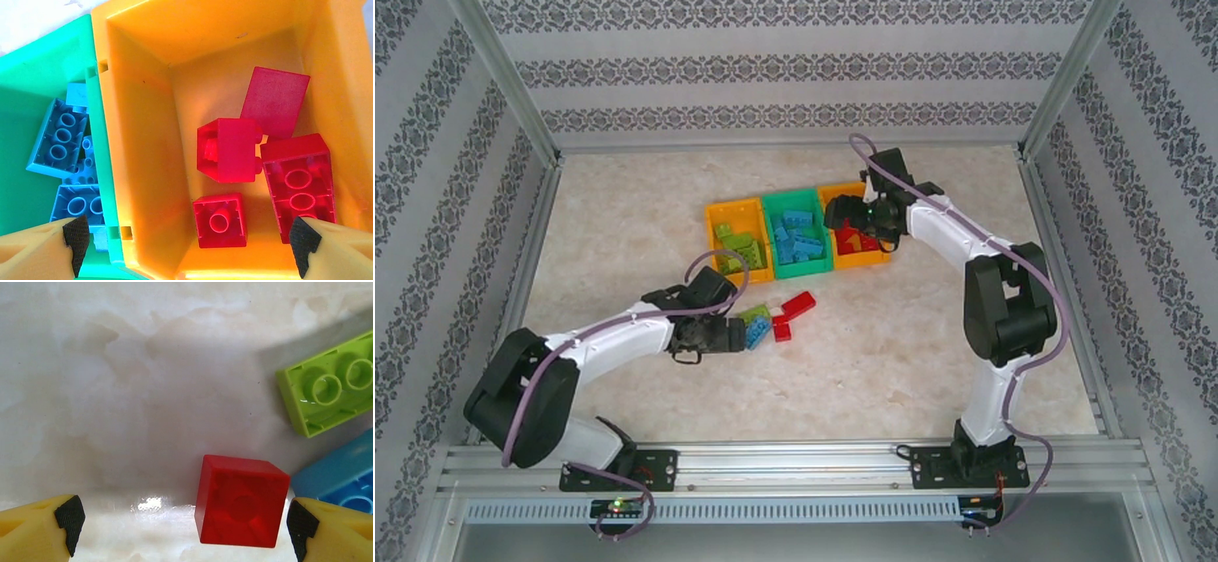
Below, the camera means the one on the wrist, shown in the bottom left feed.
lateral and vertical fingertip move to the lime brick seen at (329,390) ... right: 63 millimetres, up: 41 millimetres
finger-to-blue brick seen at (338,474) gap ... 65 millimetres
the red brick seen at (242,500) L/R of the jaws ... right
